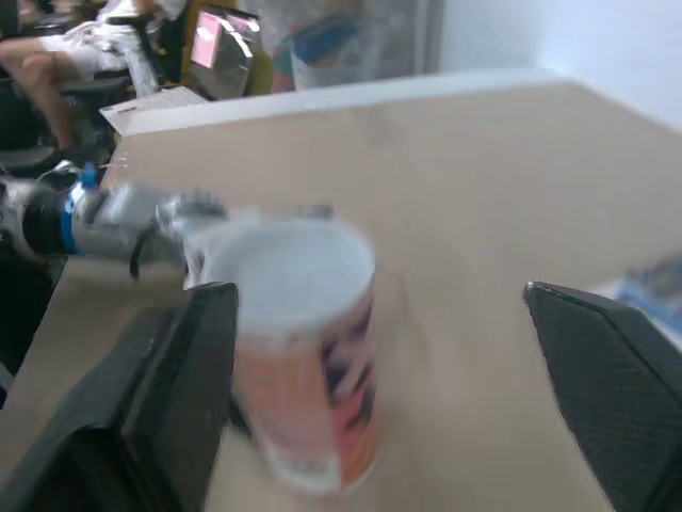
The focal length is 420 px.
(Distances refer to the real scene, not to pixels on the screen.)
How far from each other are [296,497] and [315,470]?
3.2 cm

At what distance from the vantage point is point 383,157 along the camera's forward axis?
19.87 inches

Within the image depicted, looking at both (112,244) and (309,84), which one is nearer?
(112,244)

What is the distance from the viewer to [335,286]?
150 millimetres

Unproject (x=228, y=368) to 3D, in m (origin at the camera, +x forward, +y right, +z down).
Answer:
(0.085, -0.024, 0.023)

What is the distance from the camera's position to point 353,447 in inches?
7.67

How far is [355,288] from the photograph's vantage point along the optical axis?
0.15 metres

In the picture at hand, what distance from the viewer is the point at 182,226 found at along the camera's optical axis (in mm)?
283

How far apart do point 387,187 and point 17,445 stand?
0.37 m

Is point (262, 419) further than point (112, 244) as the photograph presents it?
No

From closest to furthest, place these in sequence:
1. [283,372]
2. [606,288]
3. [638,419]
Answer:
[638,419]
[283,372]
[606,288]

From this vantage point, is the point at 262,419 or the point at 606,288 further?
the point at 606,288

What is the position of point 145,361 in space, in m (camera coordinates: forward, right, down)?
(0.063, -0.030, 0.016)

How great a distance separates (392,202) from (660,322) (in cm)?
24.4

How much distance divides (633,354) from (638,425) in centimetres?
1.1

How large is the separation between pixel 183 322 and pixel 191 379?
1.1 cm

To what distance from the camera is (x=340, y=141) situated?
1.809 feet

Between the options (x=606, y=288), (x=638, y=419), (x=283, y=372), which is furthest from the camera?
(x=606, y=288)

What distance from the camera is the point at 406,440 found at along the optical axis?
0.23 m

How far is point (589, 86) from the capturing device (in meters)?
0.65

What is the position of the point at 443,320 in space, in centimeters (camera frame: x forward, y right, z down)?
(30.1, 7.1, 4.5)

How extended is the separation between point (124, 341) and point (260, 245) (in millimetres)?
103

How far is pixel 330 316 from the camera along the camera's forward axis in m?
0.14
